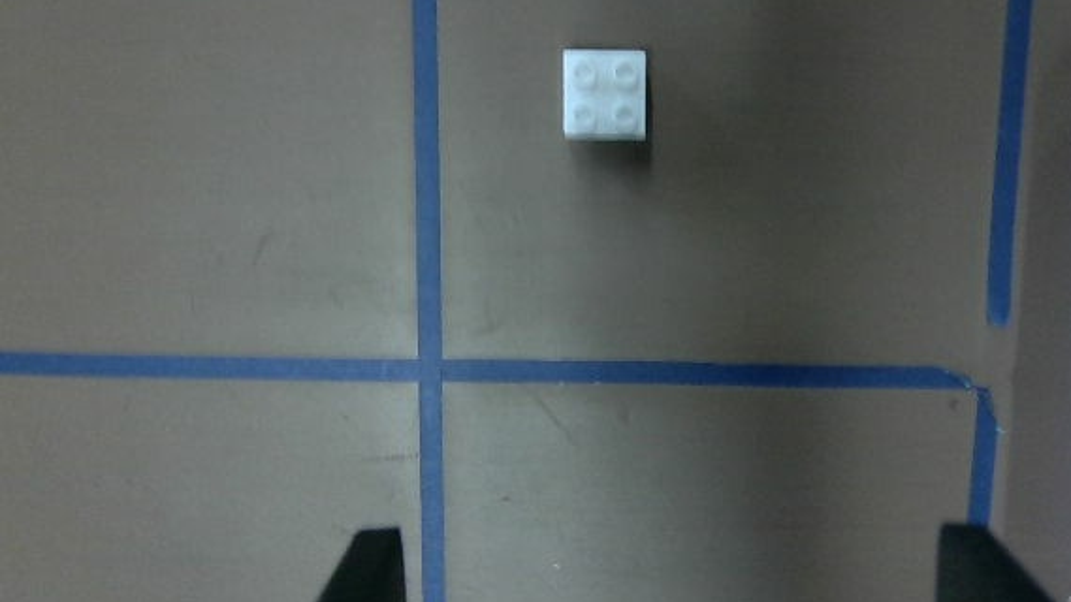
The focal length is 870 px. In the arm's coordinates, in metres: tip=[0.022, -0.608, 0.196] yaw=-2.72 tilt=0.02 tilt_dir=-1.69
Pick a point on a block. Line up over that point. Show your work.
Block: pixel (605, 79)
Where the gripper would land: (635, 308)
Offset right in the picture: about -0.011 m
Offset up in the picture: about 0.096 m
Picture right, in the arm's axes = (cos(yaw), sin(yaw)) = (cos(-2.72), sin(-2.72)) = (-0.912, -0.409)
Picture up, in the arm's axes = (-sin(yaw), cos(yaw)) = (0.409, -0.912)
Move = offset right * picture right + offset up * picture up = -0.011 * (-0.912, -0.409) + 0.096 * (0.409, -0.912) = (0.049, -0.083) m
New position = tip + move = (0.022, -0.608) + (0.049, -0.083) = (0.071, -0.691) m
Distance to move = sqrt(0.049^2 + (-0.083)^2) = 0.096 m
Already lined up (within 0.02 m)? 0.096 >= 0.02, so no
